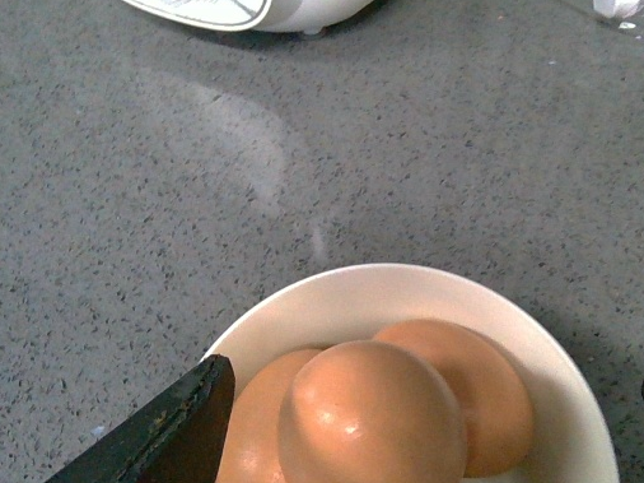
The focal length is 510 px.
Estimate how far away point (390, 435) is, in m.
0.099
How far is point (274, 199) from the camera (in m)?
0.243
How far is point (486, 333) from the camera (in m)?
0.157
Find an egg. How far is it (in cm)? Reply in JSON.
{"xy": [373, 447], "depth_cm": 9.8}
